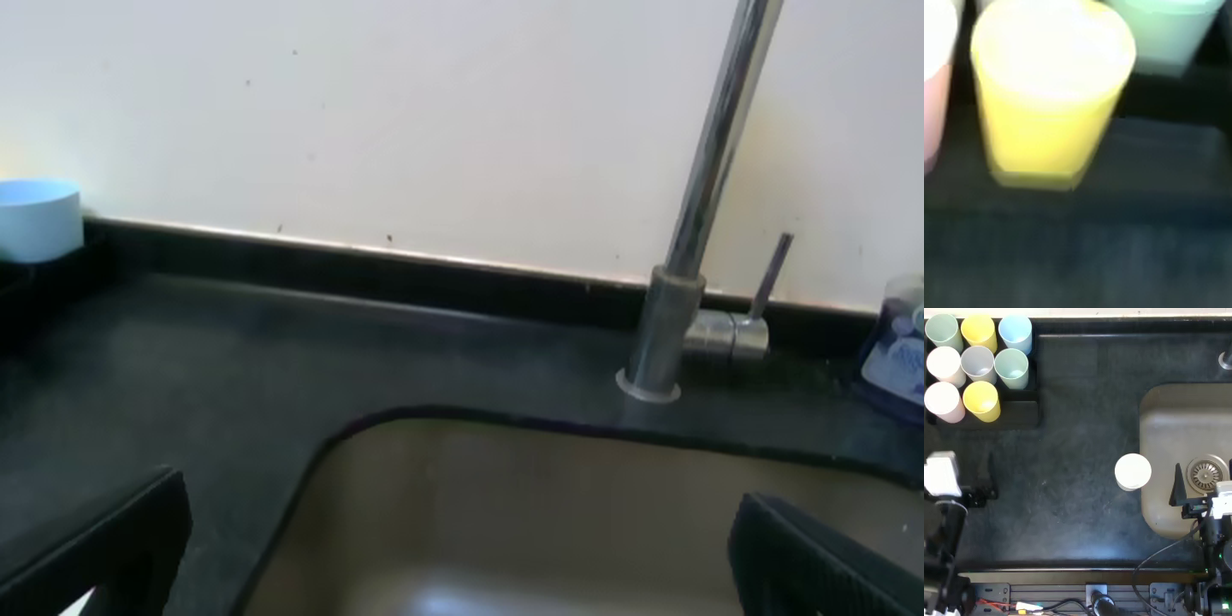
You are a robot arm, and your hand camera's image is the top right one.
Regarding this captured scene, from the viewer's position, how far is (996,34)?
25.4 centimetres

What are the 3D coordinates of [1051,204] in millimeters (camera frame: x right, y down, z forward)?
(-14, 25, 275)

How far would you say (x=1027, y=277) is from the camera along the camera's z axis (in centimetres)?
26.9

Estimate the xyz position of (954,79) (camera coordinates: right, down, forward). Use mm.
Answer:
(-74, -45, 318)

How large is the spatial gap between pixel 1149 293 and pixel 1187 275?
24 millimetres

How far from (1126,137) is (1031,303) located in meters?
0.121

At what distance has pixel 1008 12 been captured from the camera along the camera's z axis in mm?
258

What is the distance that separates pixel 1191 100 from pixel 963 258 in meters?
0.155

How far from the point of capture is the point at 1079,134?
0.799 feet

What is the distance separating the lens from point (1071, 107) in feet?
0.732

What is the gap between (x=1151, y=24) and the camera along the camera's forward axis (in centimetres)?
30.4

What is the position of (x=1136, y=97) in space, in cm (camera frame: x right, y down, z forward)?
(3.4, -3.4, 31.6)

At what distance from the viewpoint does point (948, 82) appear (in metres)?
0.249

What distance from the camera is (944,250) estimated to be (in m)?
0.270

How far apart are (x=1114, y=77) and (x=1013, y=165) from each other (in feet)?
0.219

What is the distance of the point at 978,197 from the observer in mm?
270

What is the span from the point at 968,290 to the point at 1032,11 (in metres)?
0.139

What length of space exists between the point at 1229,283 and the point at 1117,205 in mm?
69
